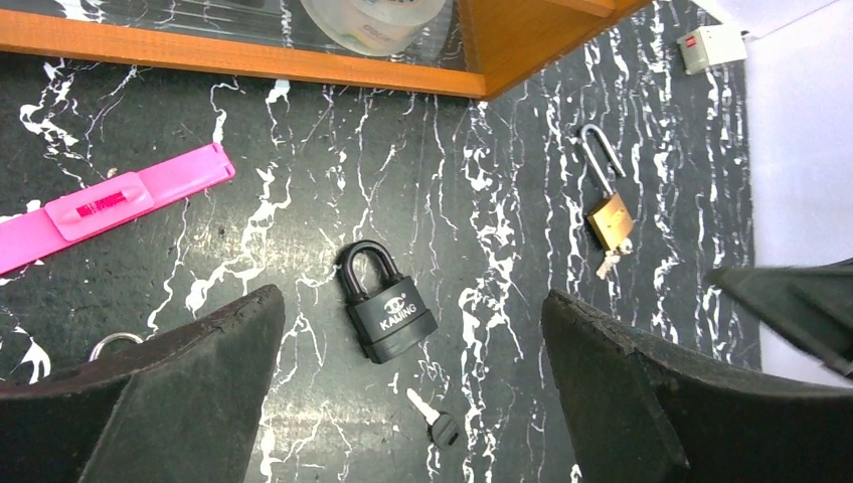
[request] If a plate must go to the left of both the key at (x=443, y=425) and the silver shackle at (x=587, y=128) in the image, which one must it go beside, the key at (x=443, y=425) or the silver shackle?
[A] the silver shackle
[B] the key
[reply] B
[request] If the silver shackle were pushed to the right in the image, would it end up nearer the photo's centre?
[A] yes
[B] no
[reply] B
